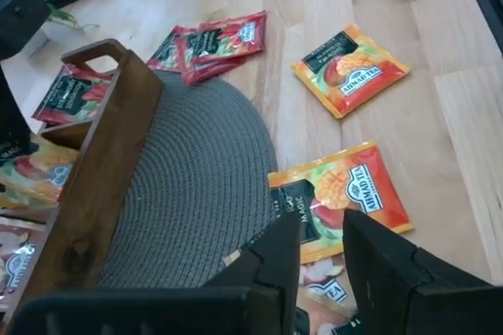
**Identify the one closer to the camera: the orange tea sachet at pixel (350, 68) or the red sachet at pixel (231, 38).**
The orange tea sachet.

